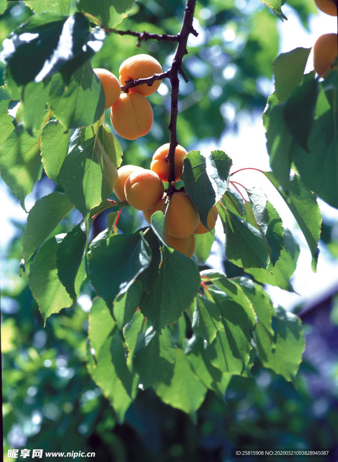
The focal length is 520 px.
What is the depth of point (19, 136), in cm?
51.5
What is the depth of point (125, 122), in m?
0.491
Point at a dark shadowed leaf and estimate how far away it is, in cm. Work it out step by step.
Location: (88, 175)
Edges: (84, 215), (99, 128)
Size in pixels = √((99 - 84)² + (215 - 128)²) = 88 px
Actual size ≈ 8.2 cm
Distance from the camera = focal length · actual size / size in pixels = 520 · 8.2 / 88 = 48.5 cm
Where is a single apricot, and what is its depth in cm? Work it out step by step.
Location: (131, 116)
Edges: (130, 94), (133, 139)
Size in pixels = √((133 - 130)² + (139 - 94)²) = 45 px
Actual size ≈ 4.2 cm
Distance from the camera = focal length · actual size / size in pixels = 520 · 4.2 / 45 = 48.5 cm
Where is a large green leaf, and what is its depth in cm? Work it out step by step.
Location: (303, 211)
Edges: (290, 176), (316, 269)
Size in pixels = √((316 - 290)² + (269 - 176)²) = 97 px
Actual size ≈ 9.2 cm
Distance from the camera = focal length · actual size / size in pixels = 520 · 9.2 / 97 = 49.3 cm
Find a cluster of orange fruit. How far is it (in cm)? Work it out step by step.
Location: (155, 199)
Edges: (135, 165), (194, 248)
Size in pixels = √((194 - 135)² + (248 - 165)²) = 102 px
Actual size ≈ 9.7 cm
Distance from the camera = focal length · actual size / size in pixels = 520 · 9.7 / 102 = 49.5 cm
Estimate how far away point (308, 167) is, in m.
0.384
